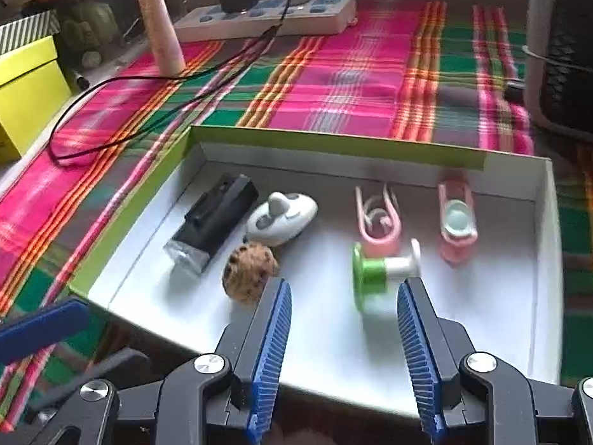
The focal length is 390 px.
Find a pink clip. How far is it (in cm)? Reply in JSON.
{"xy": [380, 227], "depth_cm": 20.9}
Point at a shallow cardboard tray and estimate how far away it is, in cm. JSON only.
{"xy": [344, 353], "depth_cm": 17.4}
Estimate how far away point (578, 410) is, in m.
0.060
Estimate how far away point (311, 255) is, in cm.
21.7
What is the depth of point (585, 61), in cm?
20.7
